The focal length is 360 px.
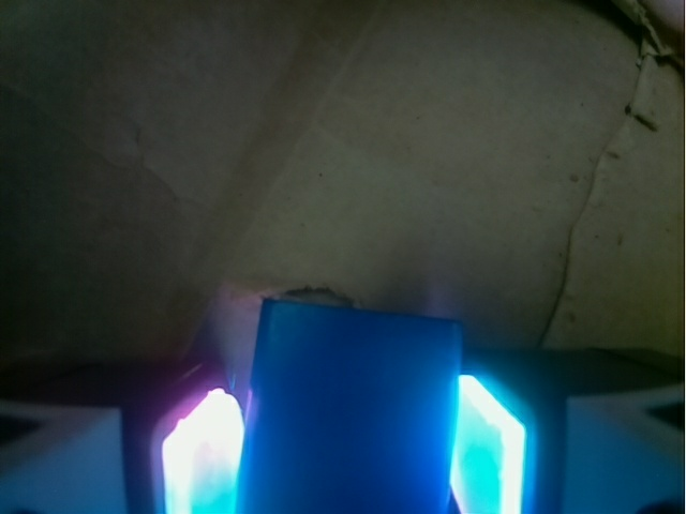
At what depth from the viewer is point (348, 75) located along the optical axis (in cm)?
8.6

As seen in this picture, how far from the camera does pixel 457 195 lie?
8.4cm

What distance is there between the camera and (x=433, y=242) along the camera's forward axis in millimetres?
85

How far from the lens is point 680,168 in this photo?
78mm

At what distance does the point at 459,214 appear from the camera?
0.084 meters

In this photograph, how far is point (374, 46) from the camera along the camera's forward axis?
0.086 metres

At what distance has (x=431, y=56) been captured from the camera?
0.280ft
